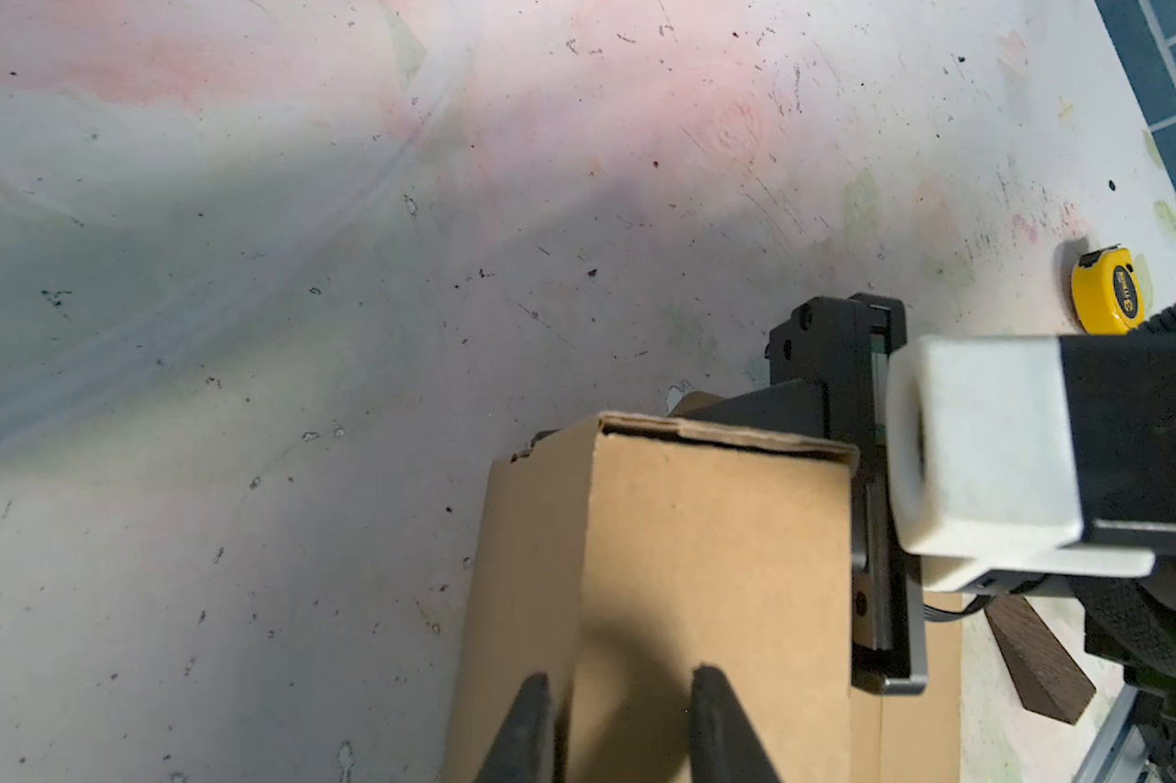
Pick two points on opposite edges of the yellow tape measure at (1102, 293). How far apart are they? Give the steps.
Physical size ~ 5.2 cm
Edge pixels: (1071, 302), (1140, 284)
Size in the image = sqrt((1140 - 1071)**2 + (302 - 284)**2) = 71 px
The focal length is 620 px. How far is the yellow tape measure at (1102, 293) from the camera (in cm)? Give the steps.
Depth = focal length * physical size / size in the image = 620 * 5.2 / 71 = 45.4 cm
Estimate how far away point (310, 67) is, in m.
0.237
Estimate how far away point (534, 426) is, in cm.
25.3
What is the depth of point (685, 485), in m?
0.110
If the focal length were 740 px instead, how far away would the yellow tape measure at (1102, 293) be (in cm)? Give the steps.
Depth = focal length * physical size / size in the image = 740 * 5.2 / 71 = 54.2 cm
